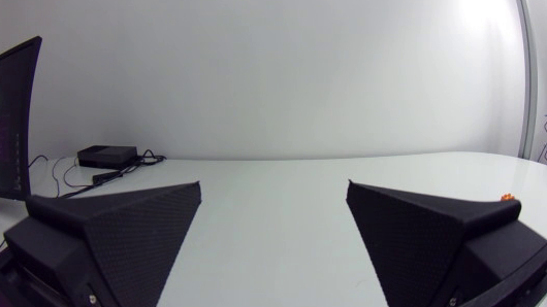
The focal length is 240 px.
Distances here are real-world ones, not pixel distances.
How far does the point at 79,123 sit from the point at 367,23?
1.24 m

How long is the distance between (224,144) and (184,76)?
276 mm

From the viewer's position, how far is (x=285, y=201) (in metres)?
0.53

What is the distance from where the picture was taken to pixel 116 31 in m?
0.66

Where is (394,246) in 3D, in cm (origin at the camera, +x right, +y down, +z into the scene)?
(4.3, 3.5, 7.2)

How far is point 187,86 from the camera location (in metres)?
0.74

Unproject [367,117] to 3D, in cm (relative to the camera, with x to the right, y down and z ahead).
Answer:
(33.3, -12.0, 77.3)

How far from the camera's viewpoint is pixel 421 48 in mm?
689

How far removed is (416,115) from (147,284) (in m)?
0.94

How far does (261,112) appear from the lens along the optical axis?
2.525 feet

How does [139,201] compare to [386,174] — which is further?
[386,174]

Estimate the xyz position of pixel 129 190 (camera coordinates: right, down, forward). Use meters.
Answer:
(-0.389, 0.110, 0.548)

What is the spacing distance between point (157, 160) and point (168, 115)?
0.546 feet

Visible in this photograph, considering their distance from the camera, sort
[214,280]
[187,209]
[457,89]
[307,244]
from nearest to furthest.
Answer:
1. [187,209]
2. [214,280]
3. [307,244]
4. [457,89]

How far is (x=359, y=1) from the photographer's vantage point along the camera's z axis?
0.64 m

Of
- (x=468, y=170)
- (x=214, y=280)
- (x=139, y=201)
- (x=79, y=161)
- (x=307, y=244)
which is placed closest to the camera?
(x=139, y=201)

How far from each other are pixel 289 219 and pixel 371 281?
211mm

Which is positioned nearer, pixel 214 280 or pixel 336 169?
pixel 214 280

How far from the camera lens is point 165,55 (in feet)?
2.31

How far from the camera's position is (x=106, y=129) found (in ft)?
2.58

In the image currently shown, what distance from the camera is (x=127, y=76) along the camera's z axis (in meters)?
0.72

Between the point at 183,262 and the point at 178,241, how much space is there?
28.9 cm

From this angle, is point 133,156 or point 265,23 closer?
point 265,23
